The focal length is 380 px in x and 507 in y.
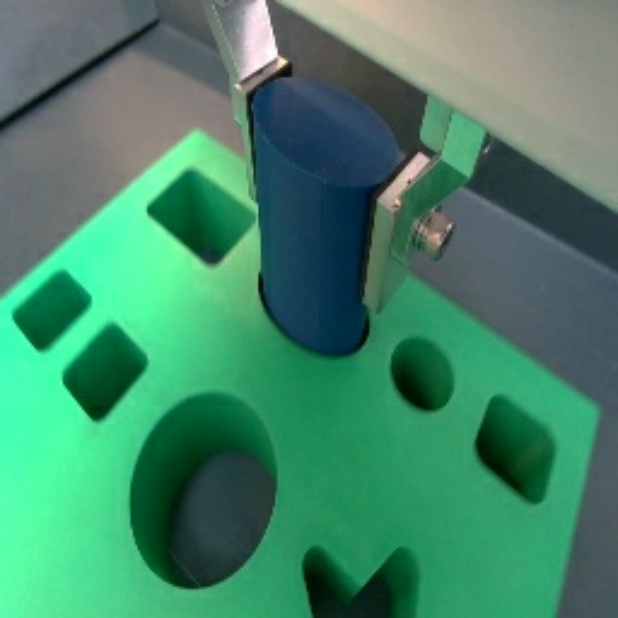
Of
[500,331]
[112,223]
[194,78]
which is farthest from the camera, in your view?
[194,78]

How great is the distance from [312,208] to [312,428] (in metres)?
0.06

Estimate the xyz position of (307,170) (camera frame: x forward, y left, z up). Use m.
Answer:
(0.114, -0.002, 0.031)

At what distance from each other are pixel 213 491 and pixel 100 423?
61mm

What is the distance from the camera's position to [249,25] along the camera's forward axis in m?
0.13

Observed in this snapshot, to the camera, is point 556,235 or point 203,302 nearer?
point 203,302

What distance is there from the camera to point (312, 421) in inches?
5.79

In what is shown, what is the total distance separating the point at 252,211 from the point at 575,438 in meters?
0.16

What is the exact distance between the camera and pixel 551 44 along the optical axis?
61 mm

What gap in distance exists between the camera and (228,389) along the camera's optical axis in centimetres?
15.2

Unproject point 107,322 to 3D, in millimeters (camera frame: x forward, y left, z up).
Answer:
(166, 86, -4)

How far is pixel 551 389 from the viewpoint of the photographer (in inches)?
6.08

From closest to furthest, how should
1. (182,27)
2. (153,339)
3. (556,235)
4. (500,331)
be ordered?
(153,339) < (500,331) < (556,235) < (182,27)

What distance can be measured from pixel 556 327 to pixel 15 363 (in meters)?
0.29

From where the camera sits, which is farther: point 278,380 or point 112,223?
point 112,223

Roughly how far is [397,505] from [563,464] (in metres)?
0.07

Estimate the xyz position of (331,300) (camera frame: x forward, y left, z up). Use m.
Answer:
(0.141, -0.011, 0.002)

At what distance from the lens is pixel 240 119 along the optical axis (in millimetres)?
140

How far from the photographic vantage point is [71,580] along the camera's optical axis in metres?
0.12

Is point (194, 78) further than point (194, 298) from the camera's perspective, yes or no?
Yes

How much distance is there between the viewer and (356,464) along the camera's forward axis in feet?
0.46

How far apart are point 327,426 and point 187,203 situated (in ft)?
0.45

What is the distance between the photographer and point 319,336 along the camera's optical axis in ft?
0.50
